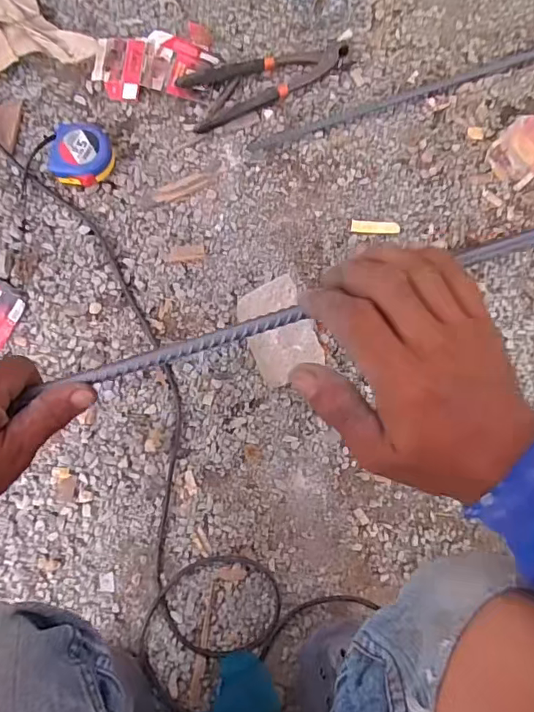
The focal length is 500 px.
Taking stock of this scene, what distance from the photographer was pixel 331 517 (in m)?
0.58

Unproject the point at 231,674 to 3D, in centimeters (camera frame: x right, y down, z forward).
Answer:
(-3.9, 35.4, 55.0)

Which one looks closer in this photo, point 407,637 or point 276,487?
point 407,637

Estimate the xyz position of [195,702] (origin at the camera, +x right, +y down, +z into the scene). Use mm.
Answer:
(-79, 385, 550)

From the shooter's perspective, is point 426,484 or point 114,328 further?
point 114,328

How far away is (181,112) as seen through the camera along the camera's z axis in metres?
0.62

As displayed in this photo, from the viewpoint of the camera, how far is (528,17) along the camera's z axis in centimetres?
64.7

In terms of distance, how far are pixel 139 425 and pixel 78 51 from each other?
461 mm

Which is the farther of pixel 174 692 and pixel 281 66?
pixel 281 66

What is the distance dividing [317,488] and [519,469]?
0.37m

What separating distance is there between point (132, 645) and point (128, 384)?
292 mm

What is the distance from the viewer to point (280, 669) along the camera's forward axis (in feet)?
1.85

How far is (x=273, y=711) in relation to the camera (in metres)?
0.53

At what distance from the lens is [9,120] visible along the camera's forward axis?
2.000 feet

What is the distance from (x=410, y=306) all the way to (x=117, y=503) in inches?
18.00

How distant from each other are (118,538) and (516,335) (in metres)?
0.54

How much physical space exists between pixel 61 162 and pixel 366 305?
48.9 centimetres

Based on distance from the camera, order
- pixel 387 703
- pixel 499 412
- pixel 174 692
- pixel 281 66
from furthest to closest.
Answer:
pixel 281 66 → pixel 174 692 → pixel 387 703 → pixel 499 412

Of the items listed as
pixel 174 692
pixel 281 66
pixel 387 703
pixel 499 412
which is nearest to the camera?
pixel 499 412

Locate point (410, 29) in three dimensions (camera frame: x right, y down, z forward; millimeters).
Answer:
(186, -423, 642)

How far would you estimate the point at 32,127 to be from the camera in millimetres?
614

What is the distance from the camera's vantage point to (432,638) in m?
0.26

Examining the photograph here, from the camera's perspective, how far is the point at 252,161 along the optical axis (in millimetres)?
623
